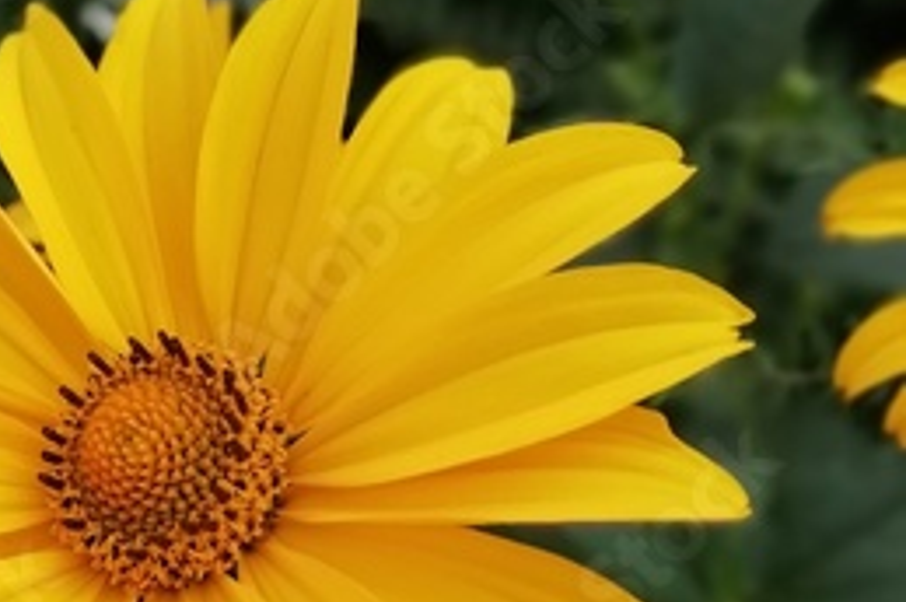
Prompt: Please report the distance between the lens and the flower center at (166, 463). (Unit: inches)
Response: About 9.0 in

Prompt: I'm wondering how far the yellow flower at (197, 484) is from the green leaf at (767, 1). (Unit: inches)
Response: About 2.6 in

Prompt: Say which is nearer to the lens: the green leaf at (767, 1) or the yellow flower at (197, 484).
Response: The yellow flower

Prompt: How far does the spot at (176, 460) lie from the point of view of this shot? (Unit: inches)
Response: About 9.0 in

